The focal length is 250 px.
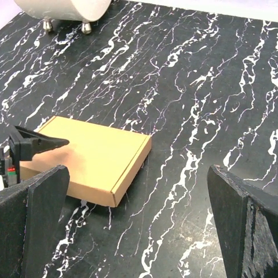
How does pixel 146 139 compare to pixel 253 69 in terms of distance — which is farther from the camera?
pixel 253 69

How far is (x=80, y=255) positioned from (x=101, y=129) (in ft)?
0.660

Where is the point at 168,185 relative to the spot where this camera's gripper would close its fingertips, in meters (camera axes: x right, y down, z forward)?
(0.050, 0.055, 0.250)

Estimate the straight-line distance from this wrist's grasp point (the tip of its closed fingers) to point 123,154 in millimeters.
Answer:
243

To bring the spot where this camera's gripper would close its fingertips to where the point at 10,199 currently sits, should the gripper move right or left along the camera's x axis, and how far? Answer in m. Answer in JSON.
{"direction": "left", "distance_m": 0.044}

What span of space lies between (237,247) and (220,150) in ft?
1.071

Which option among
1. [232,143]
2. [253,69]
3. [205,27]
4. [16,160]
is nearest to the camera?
[16,160]

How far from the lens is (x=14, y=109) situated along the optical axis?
572 mm

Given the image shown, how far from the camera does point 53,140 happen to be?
349 mm

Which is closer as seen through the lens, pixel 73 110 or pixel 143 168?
pixel 143 168

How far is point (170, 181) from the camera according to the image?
0.402 metres

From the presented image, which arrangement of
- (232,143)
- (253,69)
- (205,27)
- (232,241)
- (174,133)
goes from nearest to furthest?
(232,241) → (232,143) → (174,133) → (253,69) → (205,27)

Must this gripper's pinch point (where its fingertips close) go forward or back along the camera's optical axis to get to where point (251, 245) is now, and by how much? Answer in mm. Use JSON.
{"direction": "back", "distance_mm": 64}

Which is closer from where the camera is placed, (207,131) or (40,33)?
(207,131)

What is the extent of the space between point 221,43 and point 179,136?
0.830 ft

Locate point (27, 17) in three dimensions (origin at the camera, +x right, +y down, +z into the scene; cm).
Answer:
(-33.8, -37.0, 77.8)

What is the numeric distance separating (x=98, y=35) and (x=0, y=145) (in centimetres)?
35.7

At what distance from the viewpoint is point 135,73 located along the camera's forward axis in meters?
0.549

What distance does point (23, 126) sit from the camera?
1.767 feet

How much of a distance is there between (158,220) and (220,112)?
221 mm

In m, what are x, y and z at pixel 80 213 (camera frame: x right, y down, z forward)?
(-0.093, 0.120, 0.407)

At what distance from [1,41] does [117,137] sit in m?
0.552

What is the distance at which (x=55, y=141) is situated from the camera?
35.4cm

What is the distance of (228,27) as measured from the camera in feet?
1.844

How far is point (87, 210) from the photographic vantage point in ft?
1.337

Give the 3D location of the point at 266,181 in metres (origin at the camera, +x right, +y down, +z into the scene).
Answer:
(0.193, 0.063, 0.368)

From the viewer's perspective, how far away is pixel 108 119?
49.7cm
